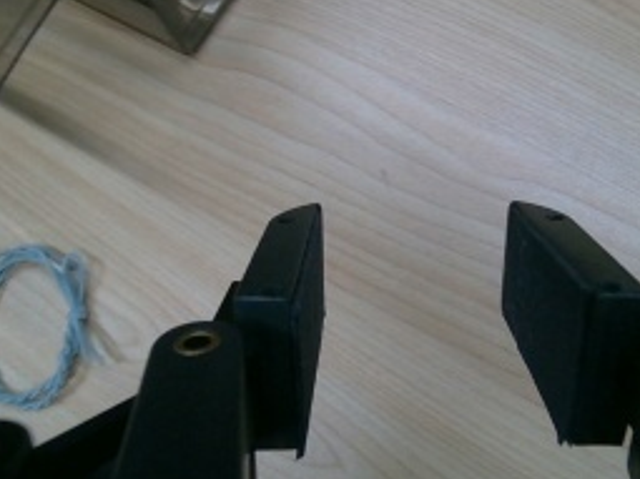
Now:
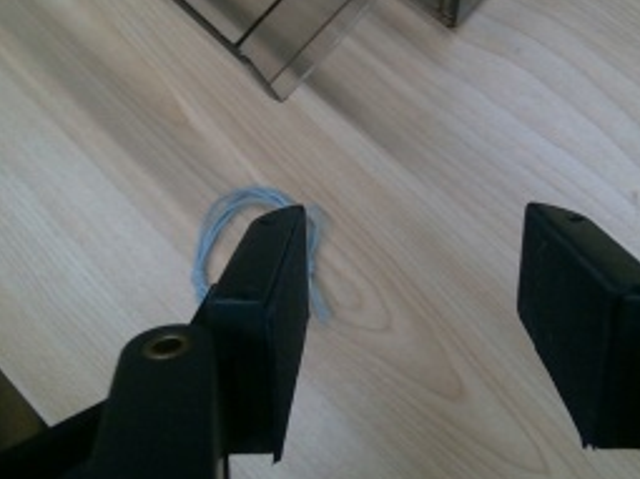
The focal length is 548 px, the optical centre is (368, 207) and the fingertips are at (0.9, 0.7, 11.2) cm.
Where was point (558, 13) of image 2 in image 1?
[290, 21]
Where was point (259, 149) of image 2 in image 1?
[24, 209]
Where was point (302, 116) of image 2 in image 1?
[62, 169]
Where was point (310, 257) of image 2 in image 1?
[83, 303]
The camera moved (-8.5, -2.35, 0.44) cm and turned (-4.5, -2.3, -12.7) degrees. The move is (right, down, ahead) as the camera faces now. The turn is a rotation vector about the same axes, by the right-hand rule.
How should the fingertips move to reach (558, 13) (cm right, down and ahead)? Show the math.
Match in image 1: (290, 21)
Lens distortion: small
Without the rotation = (290, 21) rotated by (4.5, 2.3, 12.7) degrees = (359, -38)
Shift in x = 359 − 558 = -199 px
Pixels from centre = 359 − 368 = -9 px
Depth = (focal length × move right − pixels from centre × move ahead) ÷ shift = (548 × (-8.5) − (-9) × 0.44) ÷ (-199) = (-4658 − (-3.96)) ÷ (-199) = -4654.04 ÷ (-199) = 23.4 cm
Right of the camera = (x − centre x) × depth ÷ focal length = (558 − 368) × 23.4 ÷ 548 = 8.1 cm
Down from the camera = (y − centre y) × depth ÷ focal length = (13 − 207) × 23.4 ÷ 548 = -8.3 cm
Offset = (right, down, depth) − fingertips = (8.1, -8.3, 23.4) − (0.9, 0.7, 11.2) = (7.2, -9.0, 12.2) cm
If I closed now, would that point be between the fingertips? no
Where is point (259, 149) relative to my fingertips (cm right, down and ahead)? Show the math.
Match in image 1: (24, 209)
Lens distortion: small
Without the rotation = (24, 209) rotated by (4.5, 2.3, 12.7) degrees = (64, 94)
Shift in x = 64 − 259 = -195 px
Pixels from centre = 64 − 368 = -304 px
Depth = (focal length × move right − pixels from centre × move ahead) ÷ shift = (548 × (-8.5) − (-304) × 0.44) ÷ (-195) = (-4658 − (-133.76)) ÷ (-195) = -4524.24 ÷ (-195) = 23.2 cm
Right of the camera = (x − centre x) × depth ÷ focal length = (259 − 368) × 23.2 ÷ 548 = -4.6 cm
Down from the camera = (y − centre y) × depth ÷ focal length = (149 − 207) × 23.2 ÷ 548 = -2.5 cm
Offset = (right, down, depth) − fingertips = (-4.6, -2.5, 23.2) − (0.9, 0.7, 11.2) = (-5.5, -3.2, 12.0) cm
If I closed now, would that point be between the fingertips? no
